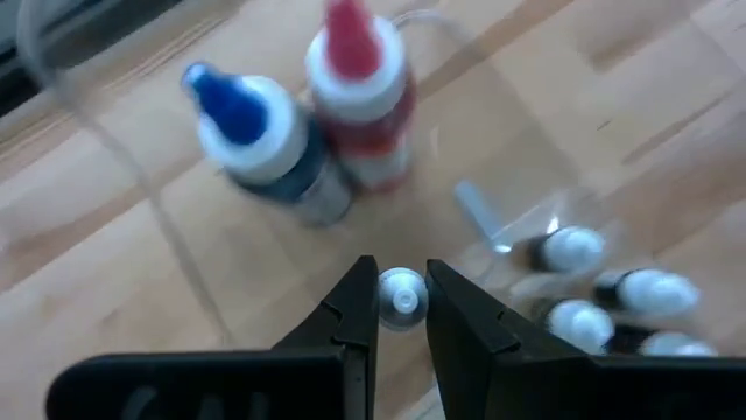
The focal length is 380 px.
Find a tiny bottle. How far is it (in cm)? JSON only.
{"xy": [402, 289], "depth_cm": 9.6}
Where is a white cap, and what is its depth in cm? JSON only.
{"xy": [659, 293], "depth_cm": 13.9}
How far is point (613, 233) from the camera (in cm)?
18.8
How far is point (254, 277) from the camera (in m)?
0.20
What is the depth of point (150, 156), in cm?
21.1
